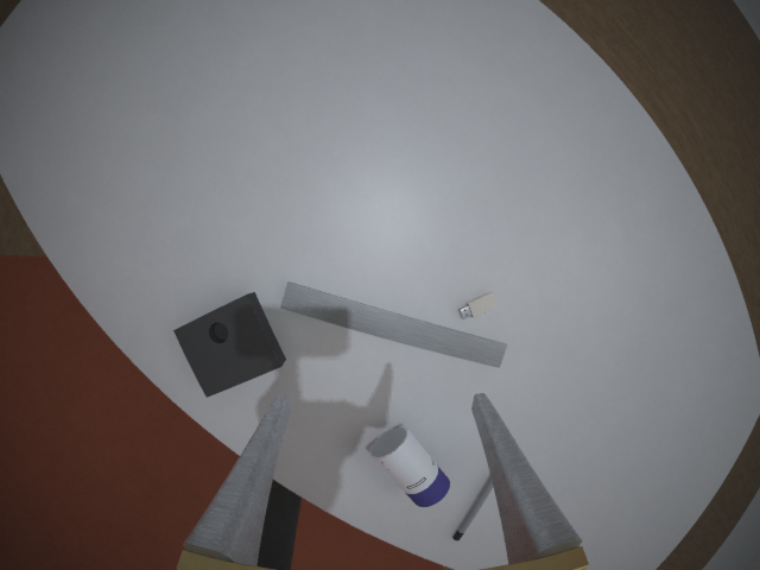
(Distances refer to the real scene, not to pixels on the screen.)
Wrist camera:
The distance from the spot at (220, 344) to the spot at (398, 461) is 14.2cm.
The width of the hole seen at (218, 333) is 1.4cm.
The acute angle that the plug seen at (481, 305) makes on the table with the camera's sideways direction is 23°.
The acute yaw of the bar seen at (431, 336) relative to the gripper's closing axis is 17°.
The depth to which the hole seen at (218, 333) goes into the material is 1.1cm.
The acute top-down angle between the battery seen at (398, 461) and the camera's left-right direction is 55°.
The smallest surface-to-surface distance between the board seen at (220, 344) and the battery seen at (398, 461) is 8.8cm.
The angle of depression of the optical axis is 83°.
